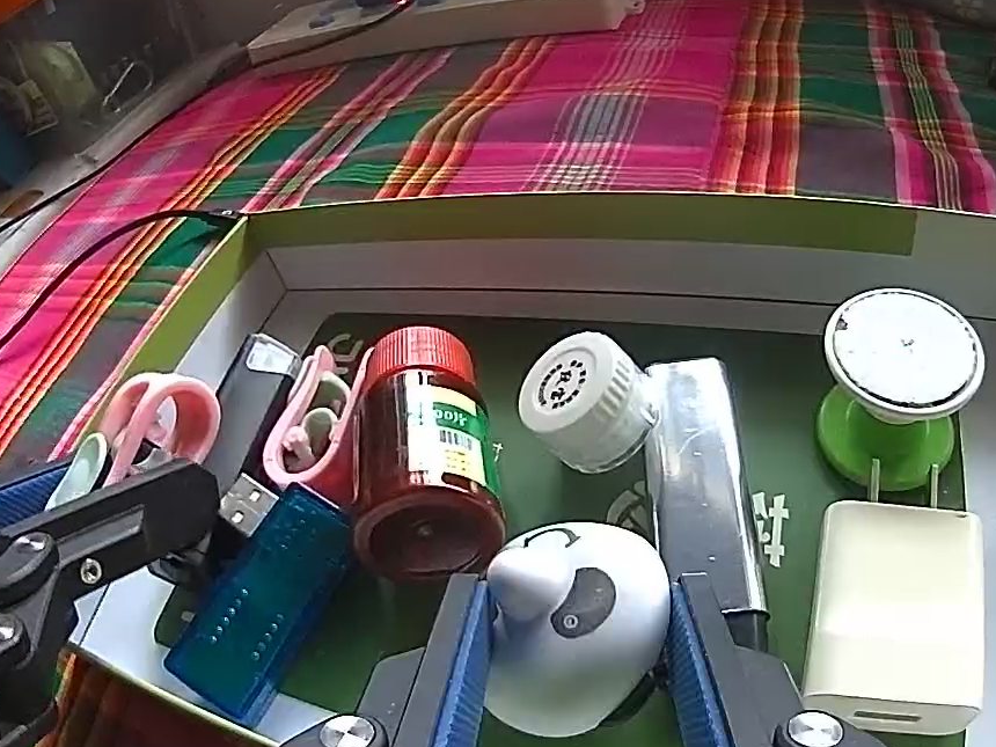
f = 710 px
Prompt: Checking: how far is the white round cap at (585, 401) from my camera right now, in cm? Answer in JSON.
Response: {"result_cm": 14.8}

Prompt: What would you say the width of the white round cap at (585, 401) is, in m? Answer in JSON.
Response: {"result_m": 0.030}

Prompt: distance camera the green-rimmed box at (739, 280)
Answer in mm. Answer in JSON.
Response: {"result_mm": 183}

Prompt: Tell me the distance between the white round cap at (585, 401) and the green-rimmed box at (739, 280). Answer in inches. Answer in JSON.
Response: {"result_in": 2.5}

